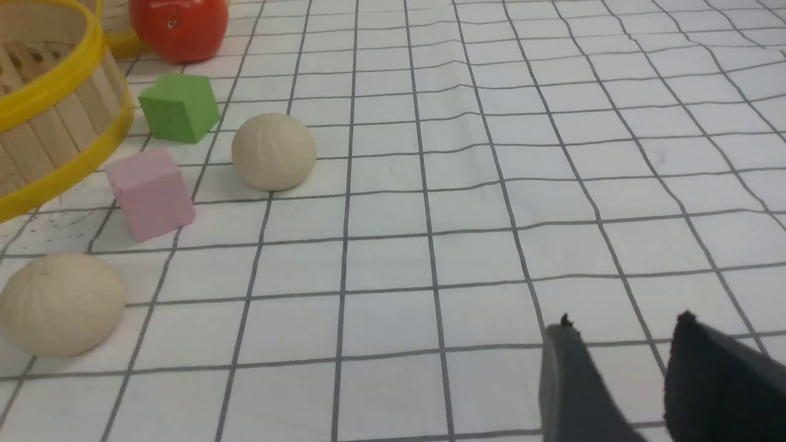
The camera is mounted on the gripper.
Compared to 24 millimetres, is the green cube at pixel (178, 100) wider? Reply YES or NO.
YES
